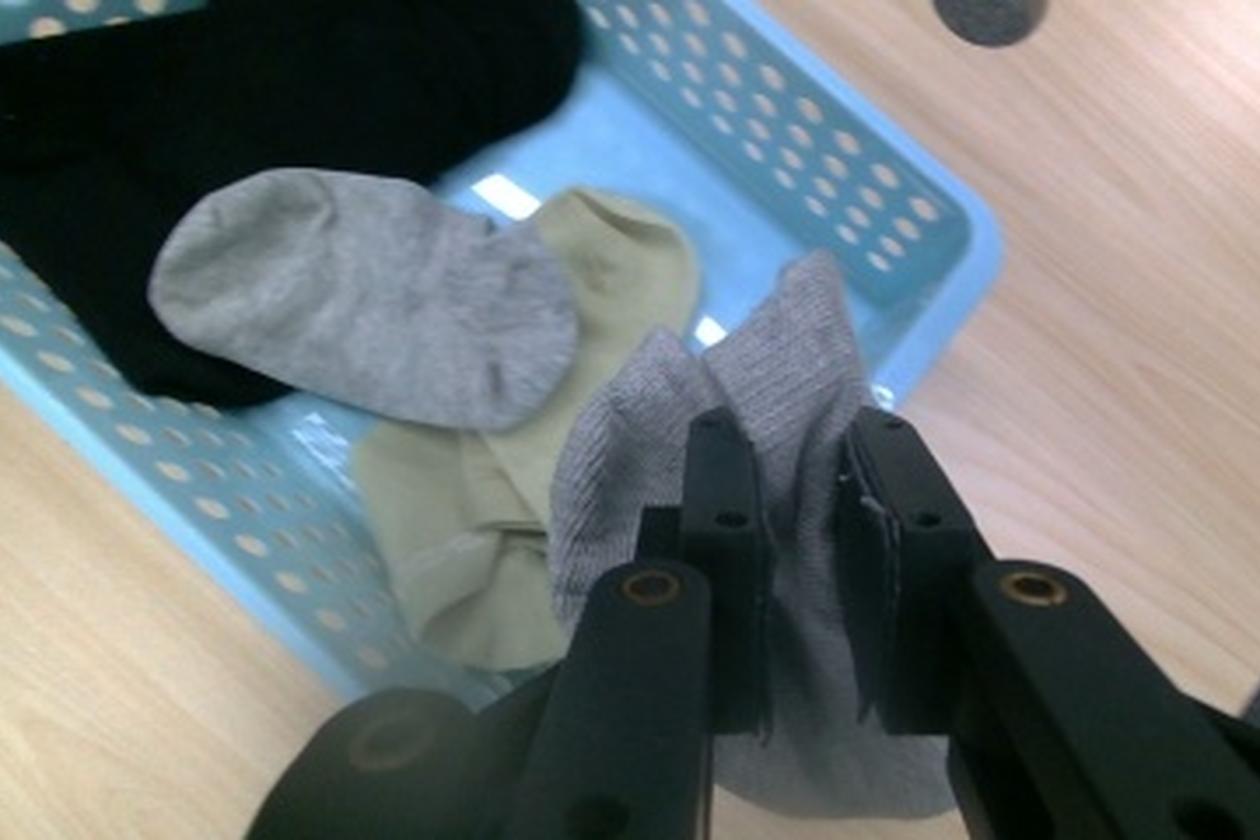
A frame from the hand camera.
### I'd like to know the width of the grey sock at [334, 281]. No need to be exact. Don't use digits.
Three inches

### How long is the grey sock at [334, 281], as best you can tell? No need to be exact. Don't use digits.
Five inches

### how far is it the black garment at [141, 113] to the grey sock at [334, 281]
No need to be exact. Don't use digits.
Four inches

